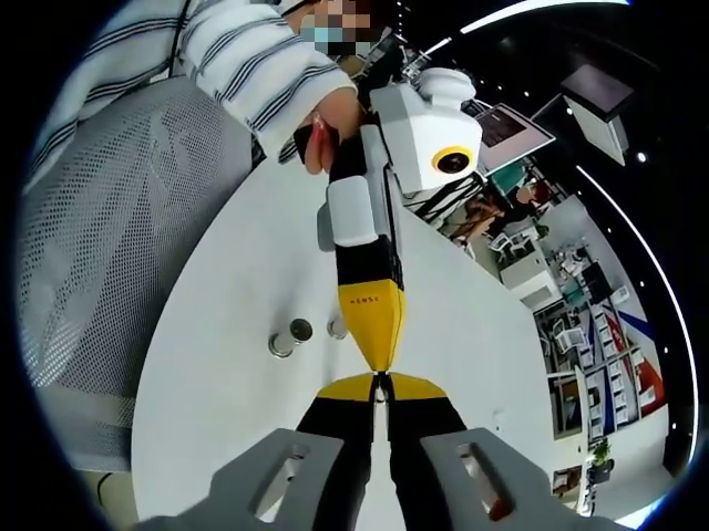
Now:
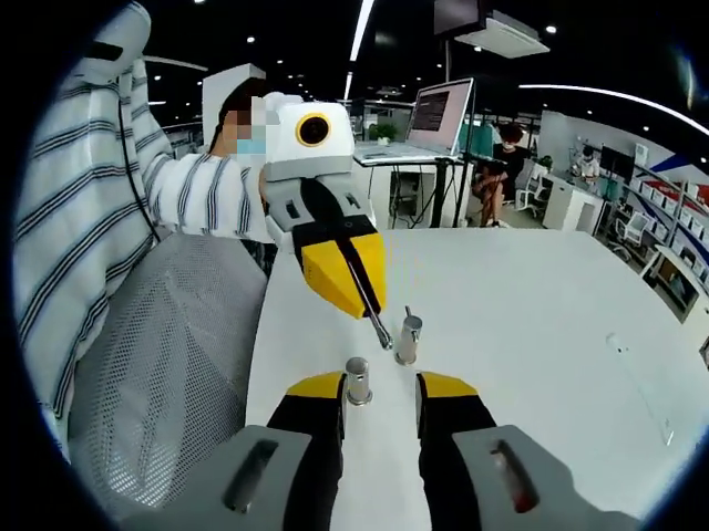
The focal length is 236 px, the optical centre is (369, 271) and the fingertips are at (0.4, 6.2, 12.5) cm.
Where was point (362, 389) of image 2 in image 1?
[290, 346]
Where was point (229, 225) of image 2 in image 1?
[247, 109]
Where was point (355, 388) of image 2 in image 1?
[282, 342]
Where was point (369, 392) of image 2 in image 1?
[291, 350]
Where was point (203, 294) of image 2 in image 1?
[179, 157]
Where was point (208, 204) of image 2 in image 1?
[242, 70]
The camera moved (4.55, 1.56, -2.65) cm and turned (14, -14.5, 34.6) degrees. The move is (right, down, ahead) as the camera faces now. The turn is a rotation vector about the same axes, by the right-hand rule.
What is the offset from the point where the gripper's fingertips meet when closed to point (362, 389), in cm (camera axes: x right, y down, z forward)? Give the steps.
Same point in image 1: (290, 346)
Lens distortion: small
Without the rotation = (290, 346) rotated by (-14, 14.5, -34.6) degrees = (423, 428)
Shift in x = 423 - 362 = 61 px
Pixels from centre = 423 - 369 = 54 px
Depth = (focal length * move right - pixels from centre * move ahead) / shift = (236 * 4.55 - 54 * (-2.65)) / 61 = (1073.8 - (-143.1)) / 61 = 1216.9 / 61 = 19.9 cm
Right of the camera: about -0.6 cm
Down from the camera: about 11.1 cm
Offset = (right, down, depth) - fingertips = (-0.6, 11.1, 19.9) - (0.4, 6.2, 12.5) = (-1.0, 4.9, 7.4) cm
Between the fingers? no
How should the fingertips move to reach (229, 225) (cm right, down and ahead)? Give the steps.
Same point in image 1: (247, 109)
Lens distortion: too large to triangulate
Estimated depth: about 23.2 cm
Right of the camera: about -16.0 cm
Down from the camera: about -5.3 cm
Offset = (right, down, depth) - fingertips = (-16.0, -5.3, 23.2) - (0.4, 6.2, 12.5) = (-16.4, -11.5, 10.7) cm
Between the fingers? no
